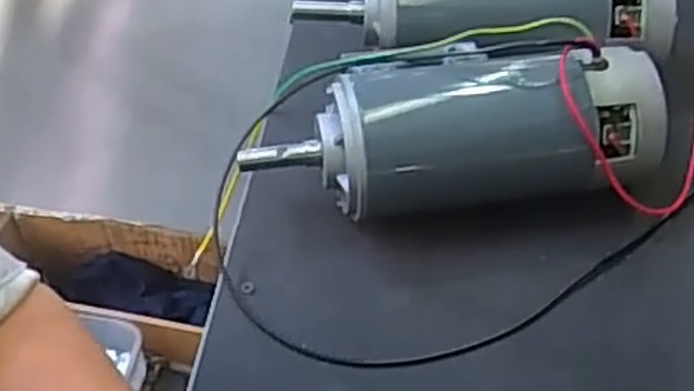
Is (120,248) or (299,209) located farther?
(120,248)

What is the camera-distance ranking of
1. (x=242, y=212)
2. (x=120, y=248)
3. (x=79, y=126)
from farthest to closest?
(x=79, y=126) → (x=120, y=248) → (x=242, y=212)

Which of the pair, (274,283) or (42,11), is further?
(42,11)

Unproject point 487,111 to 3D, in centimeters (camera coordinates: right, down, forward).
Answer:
(7.7, -4.7, 48.7)

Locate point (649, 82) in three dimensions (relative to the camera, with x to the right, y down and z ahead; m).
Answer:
(0.166, -0.062, 0.481)

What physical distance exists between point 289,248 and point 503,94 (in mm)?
147

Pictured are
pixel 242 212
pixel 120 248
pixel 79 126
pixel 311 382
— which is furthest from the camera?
pixel 79 126

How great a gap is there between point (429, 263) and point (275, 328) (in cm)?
9.8

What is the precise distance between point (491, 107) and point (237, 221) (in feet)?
0.51

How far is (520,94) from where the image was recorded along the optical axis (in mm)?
485

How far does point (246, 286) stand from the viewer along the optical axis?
0.48m

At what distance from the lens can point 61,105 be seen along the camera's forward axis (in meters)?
1.74

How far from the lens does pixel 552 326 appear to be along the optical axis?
1.558 ft

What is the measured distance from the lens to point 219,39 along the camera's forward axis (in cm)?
175.5

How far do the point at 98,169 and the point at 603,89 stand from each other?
4.459 ft

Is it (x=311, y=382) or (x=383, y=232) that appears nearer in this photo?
(x=311, y=382)

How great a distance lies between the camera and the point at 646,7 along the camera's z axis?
0.53 metres

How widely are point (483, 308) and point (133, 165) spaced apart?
51.46 inches

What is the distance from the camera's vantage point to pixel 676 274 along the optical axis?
0.49 meters

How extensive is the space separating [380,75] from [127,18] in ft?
4.60

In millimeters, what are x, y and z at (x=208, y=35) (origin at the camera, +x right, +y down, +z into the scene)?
(-271, -314, 1759)

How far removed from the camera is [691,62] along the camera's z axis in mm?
600

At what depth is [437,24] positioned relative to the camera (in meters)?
0.56
